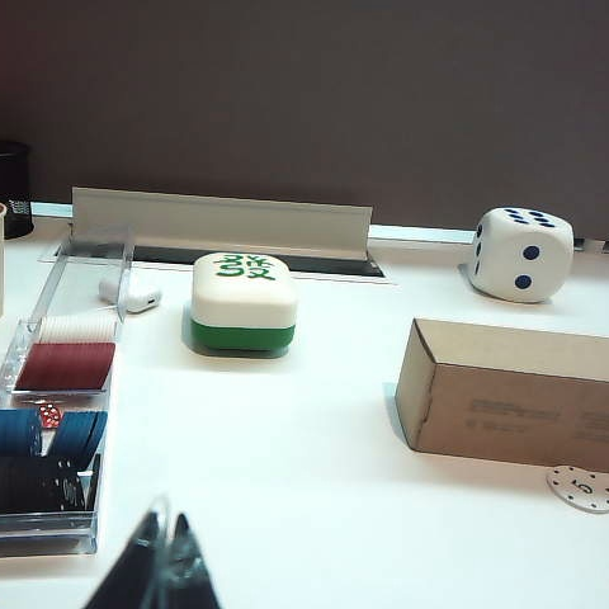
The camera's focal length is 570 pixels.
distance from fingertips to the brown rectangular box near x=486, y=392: 31.5 cm.
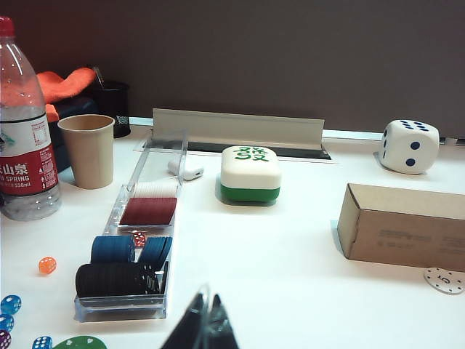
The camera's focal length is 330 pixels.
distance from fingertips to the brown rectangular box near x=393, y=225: 31.6 cm.
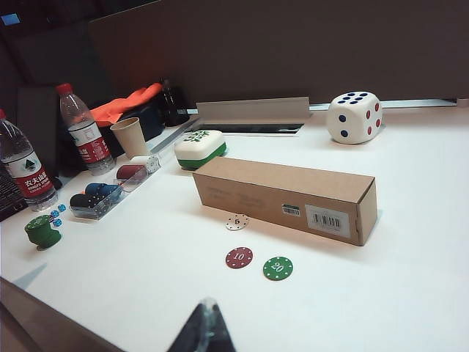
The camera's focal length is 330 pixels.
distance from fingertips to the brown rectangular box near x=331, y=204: 35.0 cm.
